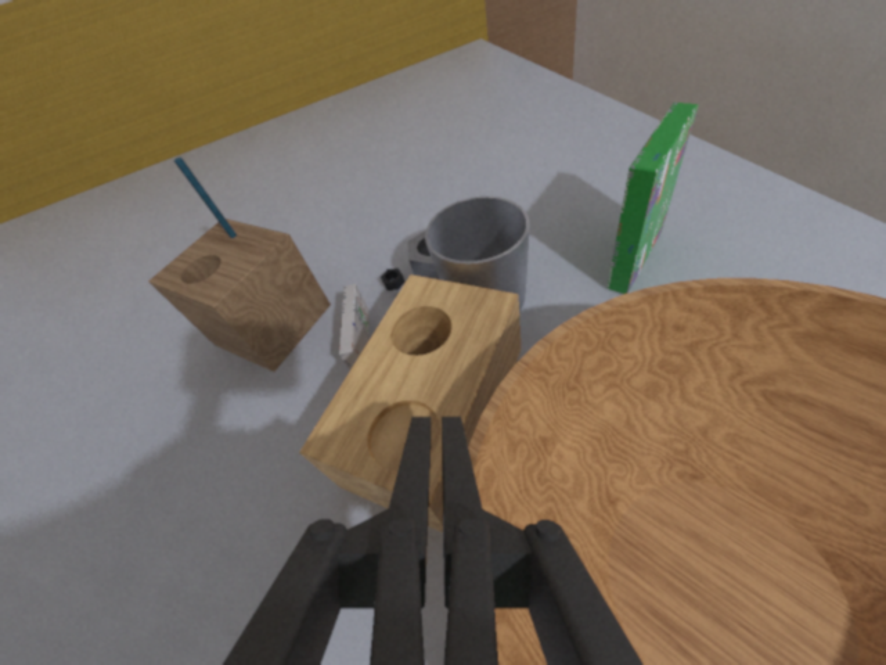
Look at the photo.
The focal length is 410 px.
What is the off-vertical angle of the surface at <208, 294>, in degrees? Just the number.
89
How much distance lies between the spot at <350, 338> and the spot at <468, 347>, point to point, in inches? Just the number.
3
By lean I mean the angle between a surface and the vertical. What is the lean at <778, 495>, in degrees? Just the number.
47
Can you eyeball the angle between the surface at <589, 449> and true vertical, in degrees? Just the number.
39
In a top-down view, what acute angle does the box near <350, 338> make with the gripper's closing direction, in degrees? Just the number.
84
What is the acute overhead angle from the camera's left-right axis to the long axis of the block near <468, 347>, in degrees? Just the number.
66
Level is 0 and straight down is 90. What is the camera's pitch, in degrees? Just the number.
50
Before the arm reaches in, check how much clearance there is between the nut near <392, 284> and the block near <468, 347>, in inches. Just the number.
2
